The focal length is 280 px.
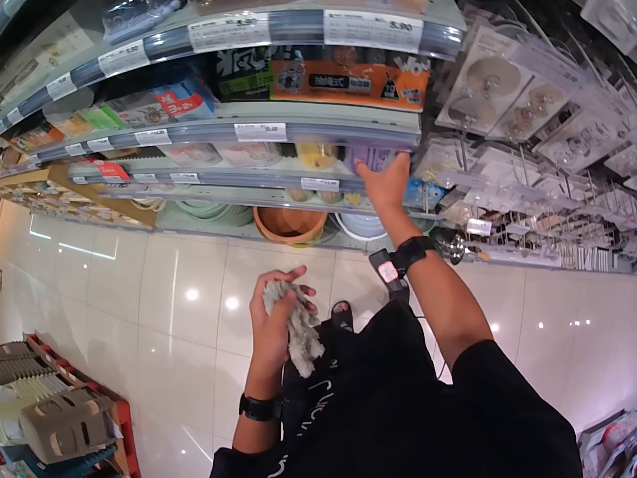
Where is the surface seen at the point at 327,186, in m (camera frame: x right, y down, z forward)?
(0.021, -0.125, 0.644)

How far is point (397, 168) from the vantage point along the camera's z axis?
43.7 cm

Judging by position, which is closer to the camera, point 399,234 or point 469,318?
point 469,318

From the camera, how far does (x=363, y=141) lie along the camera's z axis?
52.8 centimetres

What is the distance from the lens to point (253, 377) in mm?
333

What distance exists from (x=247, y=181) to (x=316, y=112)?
35.8 cm

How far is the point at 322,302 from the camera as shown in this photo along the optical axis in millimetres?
1422

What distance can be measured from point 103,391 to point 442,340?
2237 millimetres

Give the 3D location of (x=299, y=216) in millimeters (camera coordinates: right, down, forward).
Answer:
(-91, -110, 1338)

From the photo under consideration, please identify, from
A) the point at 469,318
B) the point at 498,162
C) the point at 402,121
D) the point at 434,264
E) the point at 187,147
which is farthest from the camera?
the point at 187,147

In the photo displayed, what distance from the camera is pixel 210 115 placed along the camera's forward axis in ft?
1.41

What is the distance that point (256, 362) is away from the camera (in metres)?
0.33

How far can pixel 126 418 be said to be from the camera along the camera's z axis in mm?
1227

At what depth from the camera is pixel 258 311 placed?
0.34 metres

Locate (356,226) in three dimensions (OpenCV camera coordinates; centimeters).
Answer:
(14.6, -4.9, 106.2)

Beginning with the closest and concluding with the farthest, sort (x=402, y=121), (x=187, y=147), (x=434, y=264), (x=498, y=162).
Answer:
(x=434, y=264) → (x=402, y=121) → (x=498, y=162) → (x=187, y=147)

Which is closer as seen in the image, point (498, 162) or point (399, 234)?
point (399, 234)

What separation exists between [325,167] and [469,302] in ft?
1.44

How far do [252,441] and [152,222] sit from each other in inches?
53.41

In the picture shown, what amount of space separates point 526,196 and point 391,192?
42.9 cm

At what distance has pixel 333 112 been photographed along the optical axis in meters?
0.42

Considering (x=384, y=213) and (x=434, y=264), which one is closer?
(x=434, y=264)

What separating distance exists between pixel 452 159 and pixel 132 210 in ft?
4.41
